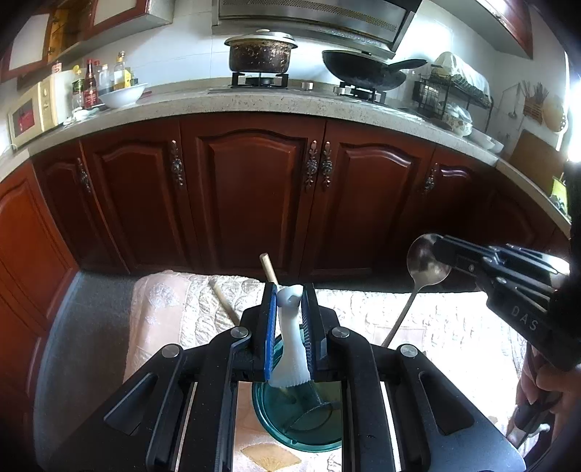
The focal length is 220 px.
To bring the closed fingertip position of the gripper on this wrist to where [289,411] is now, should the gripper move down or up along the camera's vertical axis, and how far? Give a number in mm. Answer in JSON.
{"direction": "down", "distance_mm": 131}

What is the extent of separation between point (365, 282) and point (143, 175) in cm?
103.5

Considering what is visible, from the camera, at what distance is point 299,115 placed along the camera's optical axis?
20.55 inches

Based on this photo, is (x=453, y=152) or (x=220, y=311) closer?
(x=220, y=311)

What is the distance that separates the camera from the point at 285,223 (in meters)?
0.76

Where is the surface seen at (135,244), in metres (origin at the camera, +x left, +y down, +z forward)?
(0.620, 0.029, 0.762)

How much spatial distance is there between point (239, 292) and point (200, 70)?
3.501 ft

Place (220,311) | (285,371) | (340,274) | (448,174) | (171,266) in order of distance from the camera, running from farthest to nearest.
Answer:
1. (340,274)
2. (171,266)
3. (448,174)
4. (220,311)
5. (285,371)

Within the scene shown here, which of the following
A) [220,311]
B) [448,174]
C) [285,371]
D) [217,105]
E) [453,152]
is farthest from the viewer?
[448,174]

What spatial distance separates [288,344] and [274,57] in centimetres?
75.8

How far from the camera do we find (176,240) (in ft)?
2.52

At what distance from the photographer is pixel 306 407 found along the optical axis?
172 millimetres

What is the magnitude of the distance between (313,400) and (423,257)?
0.547 feet

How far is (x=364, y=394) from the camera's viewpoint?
0.05 m

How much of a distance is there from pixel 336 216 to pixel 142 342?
26.34 inches

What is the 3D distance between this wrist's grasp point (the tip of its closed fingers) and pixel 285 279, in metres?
0.84

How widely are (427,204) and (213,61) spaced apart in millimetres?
1143

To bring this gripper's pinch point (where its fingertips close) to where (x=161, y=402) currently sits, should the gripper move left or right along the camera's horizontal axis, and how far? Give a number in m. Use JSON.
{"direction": "left", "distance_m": 0.036}

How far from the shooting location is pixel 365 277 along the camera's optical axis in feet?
3.33

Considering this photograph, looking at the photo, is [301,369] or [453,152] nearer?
[301,369]

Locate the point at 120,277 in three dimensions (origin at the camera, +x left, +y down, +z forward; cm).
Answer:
(86.6, 20.7, 91.2)

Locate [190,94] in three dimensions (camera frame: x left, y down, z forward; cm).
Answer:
(27.2, -40.4, 49.4)

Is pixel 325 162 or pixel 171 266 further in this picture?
pixel 171 266

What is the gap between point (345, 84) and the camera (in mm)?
695

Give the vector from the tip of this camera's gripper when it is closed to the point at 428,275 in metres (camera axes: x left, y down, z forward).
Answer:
(-0.112, -0.005, 0.019)

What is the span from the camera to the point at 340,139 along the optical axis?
1.885 ft

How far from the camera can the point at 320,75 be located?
2.868ft
